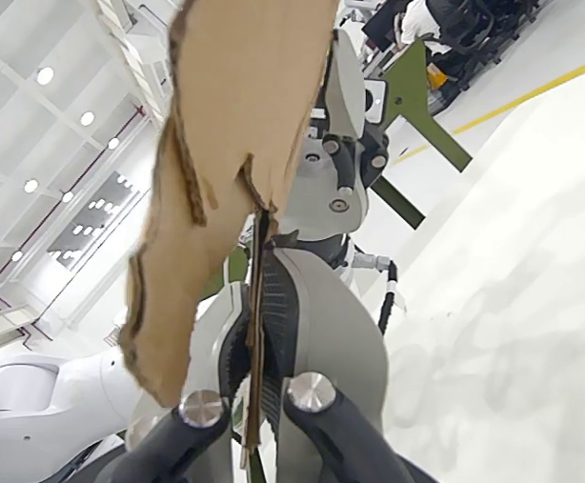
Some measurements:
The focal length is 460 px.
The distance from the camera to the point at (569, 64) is 2.86m.
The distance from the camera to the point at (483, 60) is 4.39m.
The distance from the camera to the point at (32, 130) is 5.65m.
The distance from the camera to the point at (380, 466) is 0.07m.
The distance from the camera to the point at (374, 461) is 0.07m.
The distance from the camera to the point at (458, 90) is 4.48m.
